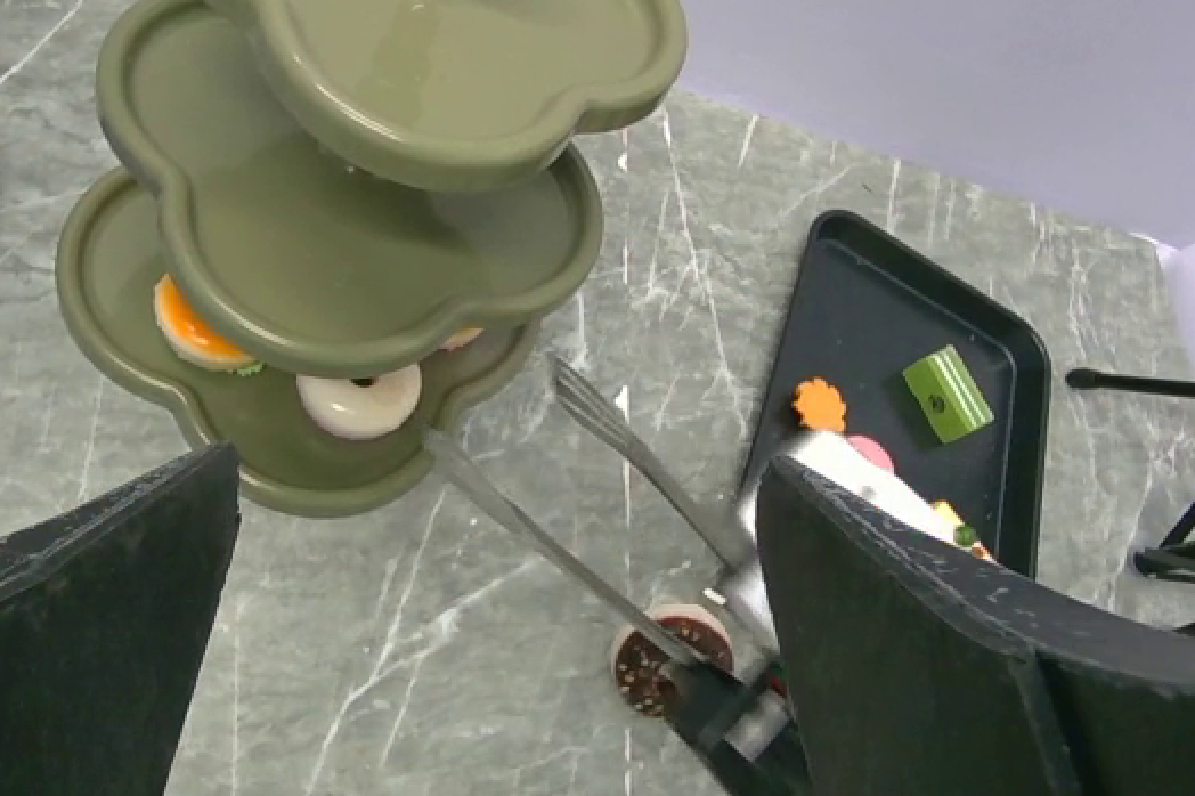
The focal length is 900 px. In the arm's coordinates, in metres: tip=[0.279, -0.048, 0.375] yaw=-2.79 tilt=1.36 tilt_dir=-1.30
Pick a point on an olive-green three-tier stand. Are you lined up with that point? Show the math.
Olive-green three-tier stand: pixel (343, 117)
Spot straight below the gripper: (256, 694)
Error right in the image ≈ -0.025 m, after correcting for the viewing angle (in raw pixels, the point is right of the landing spot)
Error up in the image ≈ 0.142 m
Image right, in the arm's axes = (cos(yaw), sin(yaw)) = (cos(-2.79), sin(-2.79)) = (-0.939, -0.344)
Image up, in the arm's axes = (-sin(yaw), cos(yaw)) = (0.344, -0.939)
Move = error right × image right + error up × image up = -0.025 × (-0.939, -0.344) + 0.142 × (0.344, -0.939) = (0.072, -0.125) m
Target = tip + move = (0.279, -0.048) + (0.072, -0.125) = (0.351, -0.173) m
Length of the move = √(0.072² + (-0.125)²) = 0.144 m
Lined up (within 0.02 m)? 0.144 ≥ 0.02, so no
